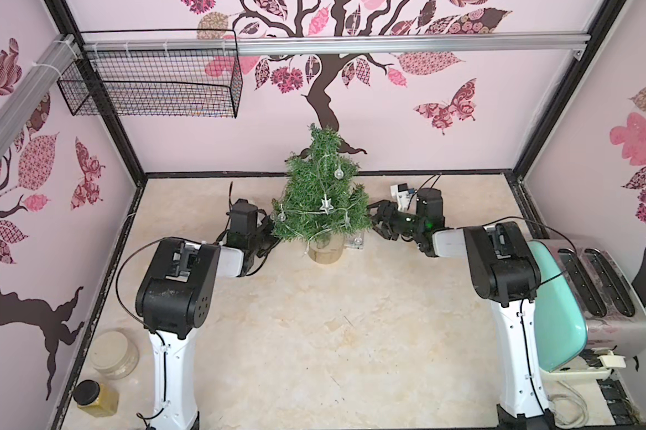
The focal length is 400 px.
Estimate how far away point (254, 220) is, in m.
0.886
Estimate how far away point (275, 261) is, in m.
1.044
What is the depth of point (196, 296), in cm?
57.2
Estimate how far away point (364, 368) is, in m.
0.866
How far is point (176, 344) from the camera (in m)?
0.588
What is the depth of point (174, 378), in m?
0.607
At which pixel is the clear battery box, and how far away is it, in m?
(356, 245), 1.059 m
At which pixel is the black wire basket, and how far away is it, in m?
(177, 82), 0.817 m
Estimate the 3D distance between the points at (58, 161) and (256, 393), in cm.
66.2
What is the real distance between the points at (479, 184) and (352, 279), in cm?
52.6
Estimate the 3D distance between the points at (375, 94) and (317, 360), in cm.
69.9
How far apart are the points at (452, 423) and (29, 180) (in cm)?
97.6
